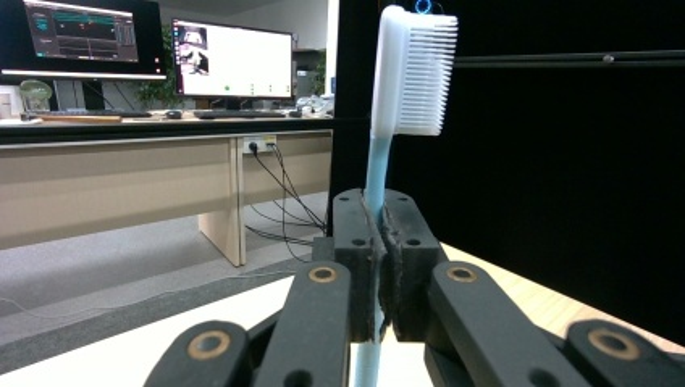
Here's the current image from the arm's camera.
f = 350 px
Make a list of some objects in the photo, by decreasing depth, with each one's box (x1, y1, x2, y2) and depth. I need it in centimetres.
1. green plant: [312, 50, 326, 95]; 396.7 cm
2. computer monitor: [171, 19, 292, 100]; 156.1 cm
3. white power outlet: [242, 135, 276, 155]; 152.0 cm
4. black keyboard: [194, 110, 286, 119]; 134.8 cm
5. computer monitor: [0, 0, 166, 81]; 131.0 cm

